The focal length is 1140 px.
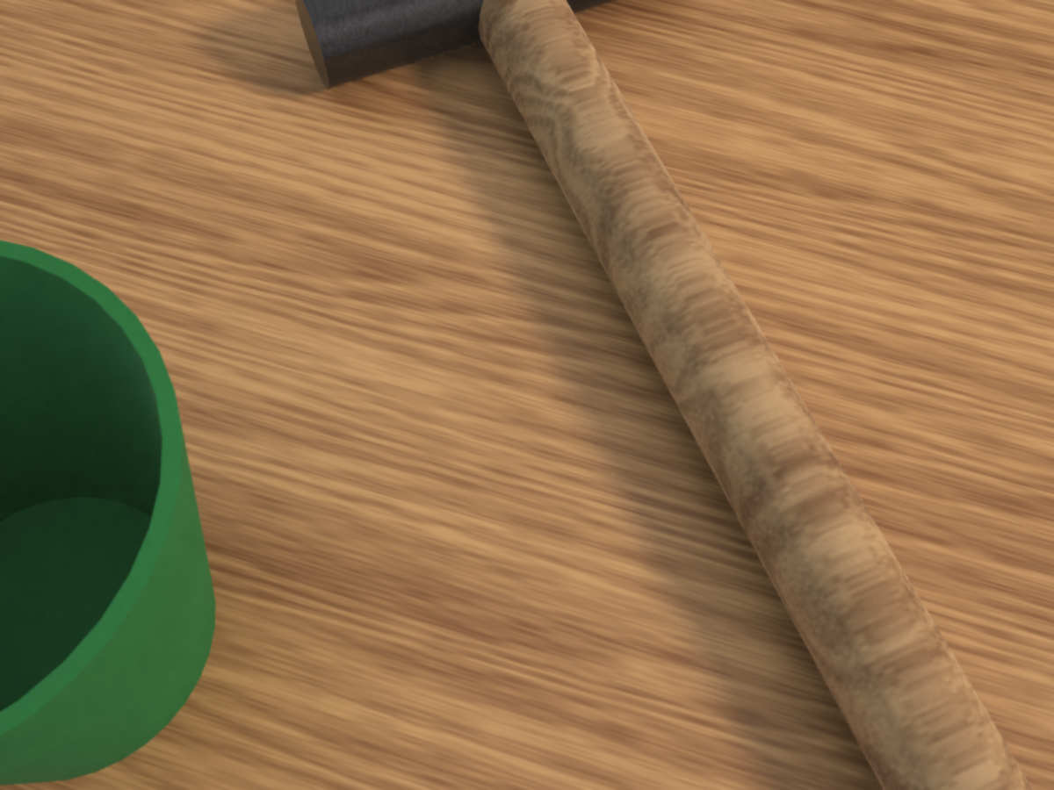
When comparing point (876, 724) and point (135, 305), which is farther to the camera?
point (135, 305)

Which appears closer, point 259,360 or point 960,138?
point 259,360

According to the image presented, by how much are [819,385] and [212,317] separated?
0.488ft

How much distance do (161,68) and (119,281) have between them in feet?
0.228

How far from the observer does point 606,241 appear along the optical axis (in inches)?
10.63

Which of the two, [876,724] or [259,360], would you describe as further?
[259,360]

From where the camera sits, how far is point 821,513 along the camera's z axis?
0.233 meters

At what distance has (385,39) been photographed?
29.8 centimetres

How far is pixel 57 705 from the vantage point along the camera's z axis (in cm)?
16.3

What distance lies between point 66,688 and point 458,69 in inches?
8.29

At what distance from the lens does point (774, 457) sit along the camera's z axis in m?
0.239

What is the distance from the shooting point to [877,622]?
22.3cm

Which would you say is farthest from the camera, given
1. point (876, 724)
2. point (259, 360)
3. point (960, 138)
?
point (960, 138)

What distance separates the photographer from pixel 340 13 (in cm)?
29.3

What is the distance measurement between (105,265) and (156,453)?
0.091 meters

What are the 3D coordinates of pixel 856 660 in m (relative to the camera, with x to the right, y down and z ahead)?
(0.064, 0.052, 0.223)

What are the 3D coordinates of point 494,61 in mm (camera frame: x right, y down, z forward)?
(-9, -89, 303)

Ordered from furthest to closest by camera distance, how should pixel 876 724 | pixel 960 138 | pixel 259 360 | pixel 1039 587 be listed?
1. pixel 960 138
2. pixel 259 360
3. pixel 1039 587
4. pixel 876 724

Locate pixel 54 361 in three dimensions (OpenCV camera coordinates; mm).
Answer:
(-88, -6, 213)

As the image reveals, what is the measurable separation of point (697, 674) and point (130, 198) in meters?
0.186

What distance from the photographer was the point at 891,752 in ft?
0.712

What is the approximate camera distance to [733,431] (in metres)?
0.244
